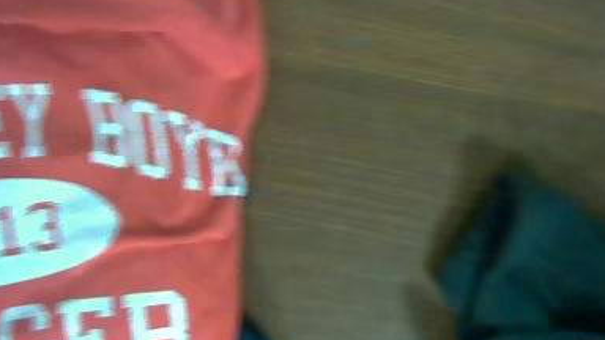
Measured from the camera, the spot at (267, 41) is 32.2 centimetres away.
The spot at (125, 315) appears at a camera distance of 28.9 centimetres.
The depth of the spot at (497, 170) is 32.8 centimetres.
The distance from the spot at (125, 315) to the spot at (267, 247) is 9.0 centimetres.
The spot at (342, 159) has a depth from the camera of 32.3 centimetres.
